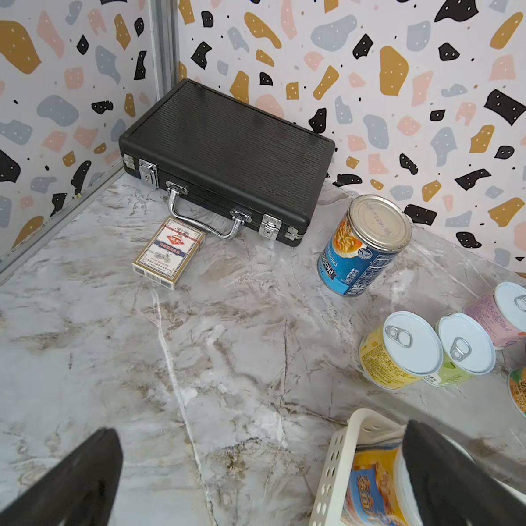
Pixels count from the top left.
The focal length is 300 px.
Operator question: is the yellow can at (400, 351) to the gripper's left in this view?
no
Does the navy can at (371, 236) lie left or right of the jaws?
For the navy can at (371, 236), it's right.
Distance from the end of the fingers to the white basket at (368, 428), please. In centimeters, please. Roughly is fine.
approx 23 cm
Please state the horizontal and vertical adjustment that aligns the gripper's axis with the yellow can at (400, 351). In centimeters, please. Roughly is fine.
The sideways and vertical offset from the gripper's axis to the yellow can at (400, 351) is 16 cm right and 14 cm down.
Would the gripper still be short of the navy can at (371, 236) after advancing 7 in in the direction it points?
yes
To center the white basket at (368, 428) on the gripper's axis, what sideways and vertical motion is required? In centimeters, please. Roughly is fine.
Move the gripper 10 cm right and 16 cm down.
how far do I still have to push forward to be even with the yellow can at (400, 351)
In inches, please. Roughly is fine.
About 8 in along the axis.
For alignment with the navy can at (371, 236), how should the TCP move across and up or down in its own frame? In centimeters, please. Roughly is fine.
The in-plane displacement from the gripper axis to the navy can at (371, 236) amounts to 13 cm right and 3 cm down.
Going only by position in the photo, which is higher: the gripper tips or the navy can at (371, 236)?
In the photo, the navy can at (371, 236) appears higher than the gripper tips.
